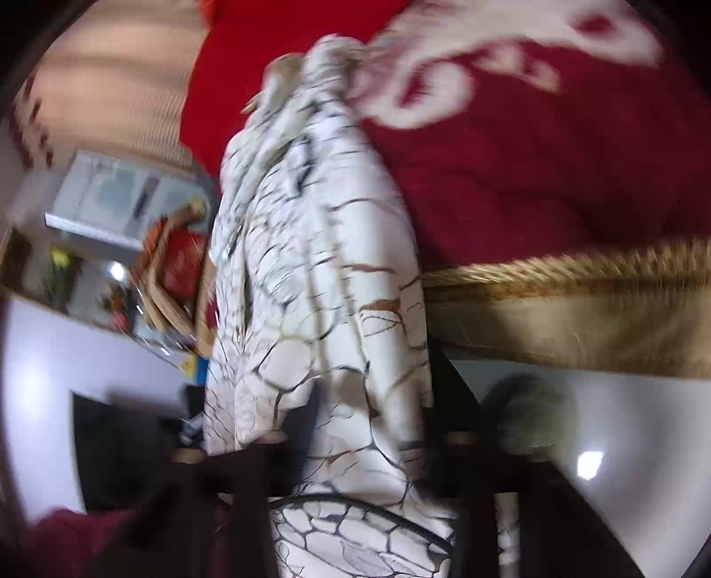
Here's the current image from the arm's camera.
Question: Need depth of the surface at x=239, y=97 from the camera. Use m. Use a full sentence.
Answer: Relative to the camera, the surface at x=239, y=97 sits at a depth of 0.565 meters.

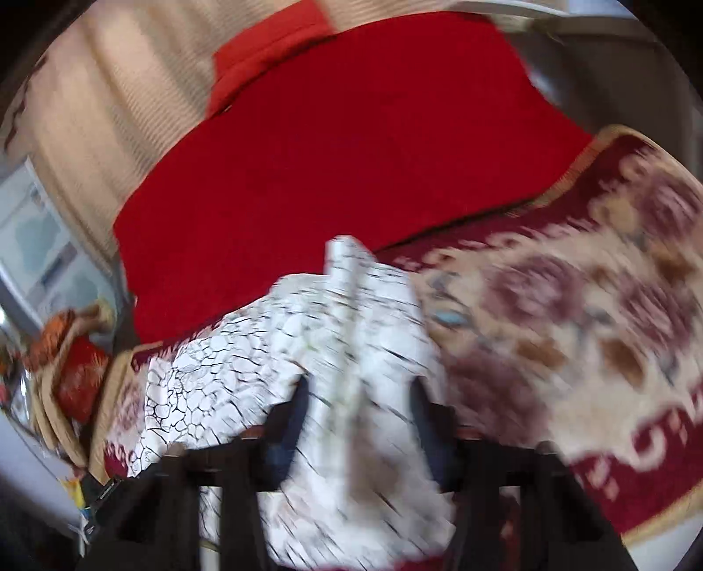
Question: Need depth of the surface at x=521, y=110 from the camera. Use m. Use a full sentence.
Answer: Relative to the camera, the surface at x=521, y=110 sits at a depth of 0.354 meters.

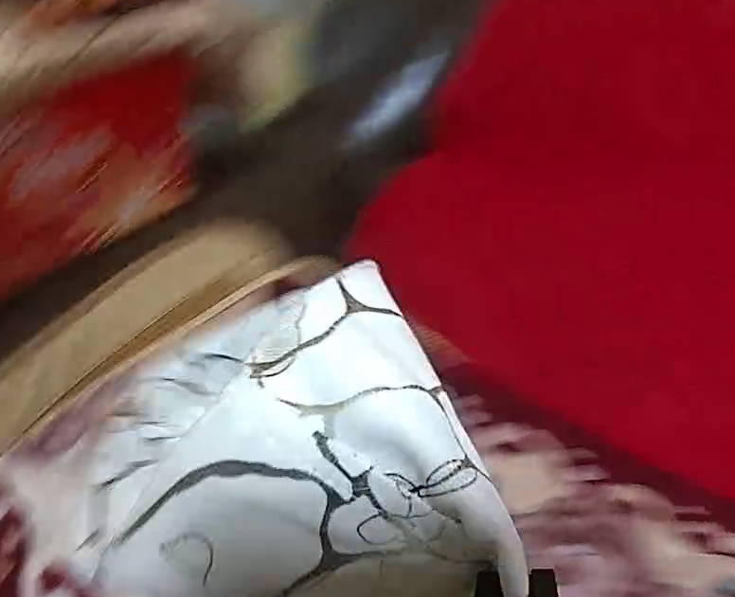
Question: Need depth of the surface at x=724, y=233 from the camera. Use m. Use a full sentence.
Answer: Relative to the camera, the surface at x=724, y=233 sits at a depth of 0.483 meters.

